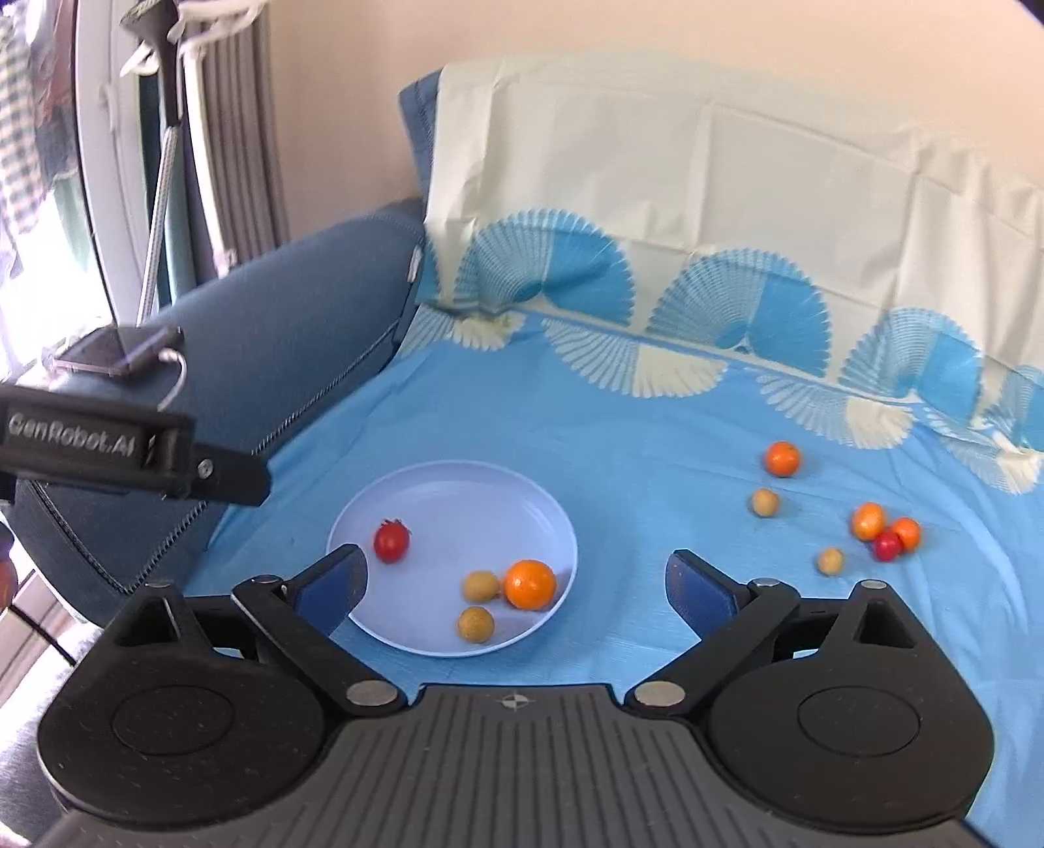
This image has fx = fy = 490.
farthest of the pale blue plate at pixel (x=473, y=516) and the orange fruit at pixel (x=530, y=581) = The pale blue plate
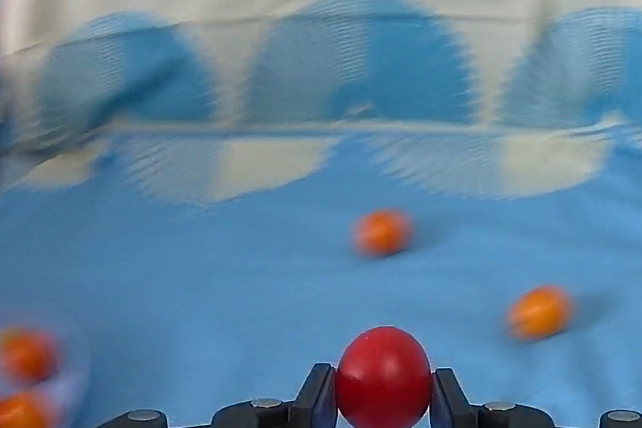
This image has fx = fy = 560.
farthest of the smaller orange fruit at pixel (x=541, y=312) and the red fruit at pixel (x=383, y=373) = The smaller orange fruit
